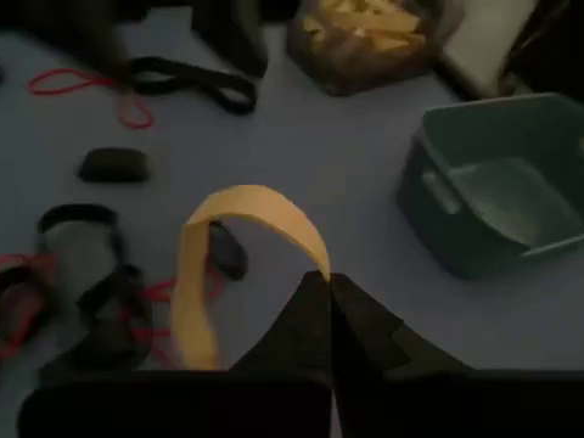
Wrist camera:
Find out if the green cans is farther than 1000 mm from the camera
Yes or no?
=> I can't tell, because I don't see any green cans.
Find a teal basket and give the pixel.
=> (524, 183)
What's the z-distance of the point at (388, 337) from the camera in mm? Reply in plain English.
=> Judging by eye, the point at (388, 337) is 68 mm from the camera.
